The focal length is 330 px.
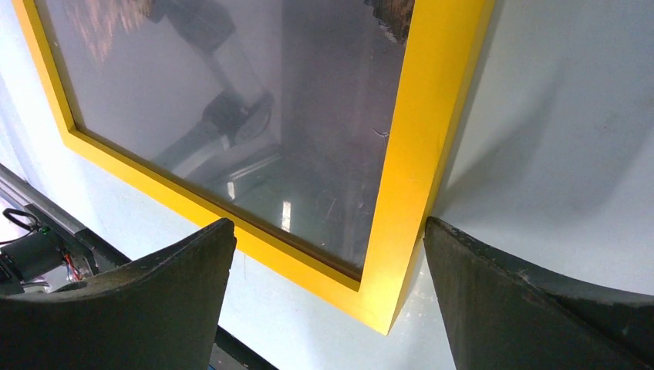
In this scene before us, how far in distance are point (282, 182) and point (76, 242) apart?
1.457ft

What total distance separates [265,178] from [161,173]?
0.109 m

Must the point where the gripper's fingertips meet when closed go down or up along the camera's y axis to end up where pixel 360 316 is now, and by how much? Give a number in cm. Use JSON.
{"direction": "down", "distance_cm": 5.4}

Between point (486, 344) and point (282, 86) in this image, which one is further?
point (282, 86)

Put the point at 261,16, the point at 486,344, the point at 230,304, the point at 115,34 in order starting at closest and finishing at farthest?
1. the point at 486,344
2. the point at 261,16
3. the point at 115,34
4. the point at 230,304

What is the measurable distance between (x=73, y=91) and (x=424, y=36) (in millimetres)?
305

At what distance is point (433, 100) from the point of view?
0.115 meters

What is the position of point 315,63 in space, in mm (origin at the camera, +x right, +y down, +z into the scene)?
(-6, -55, 147)

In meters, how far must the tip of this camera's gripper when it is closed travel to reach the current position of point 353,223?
0.027

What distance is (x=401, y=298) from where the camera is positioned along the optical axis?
166mm

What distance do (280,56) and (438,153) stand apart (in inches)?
3.45

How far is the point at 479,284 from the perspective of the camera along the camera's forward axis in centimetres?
9.6

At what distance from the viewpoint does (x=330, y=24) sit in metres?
0.135

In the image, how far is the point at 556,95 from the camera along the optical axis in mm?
108

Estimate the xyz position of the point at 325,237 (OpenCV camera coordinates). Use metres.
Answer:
(-0.003, 0.029, 0.189)

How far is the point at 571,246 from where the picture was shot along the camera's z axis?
124 mm

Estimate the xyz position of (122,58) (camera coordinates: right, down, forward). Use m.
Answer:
(-0.140, -0.087, 0.221)

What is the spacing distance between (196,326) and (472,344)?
0.087 metres

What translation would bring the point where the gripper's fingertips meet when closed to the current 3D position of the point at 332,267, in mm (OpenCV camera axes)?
(2, 30, 43)

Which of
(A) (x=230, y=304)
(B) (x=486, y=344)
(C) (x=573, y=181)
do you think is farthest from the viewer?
(A) (x=230, y=304)

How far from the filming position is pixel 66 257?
50.3cm

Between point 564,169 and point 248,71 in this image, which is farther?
point 248,71

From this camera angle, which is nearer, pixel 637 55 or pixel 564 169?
pixel 637 55

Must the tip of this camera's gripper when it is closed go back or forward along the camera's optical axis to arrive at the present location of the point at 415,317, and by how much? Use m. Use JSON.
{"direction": "forward", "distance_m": 0.034}

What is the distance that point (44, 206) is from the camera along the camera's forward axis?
0.512 metres

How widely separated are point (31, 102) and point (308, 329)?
39.7 centimetres

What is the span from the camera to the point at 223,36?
171mm
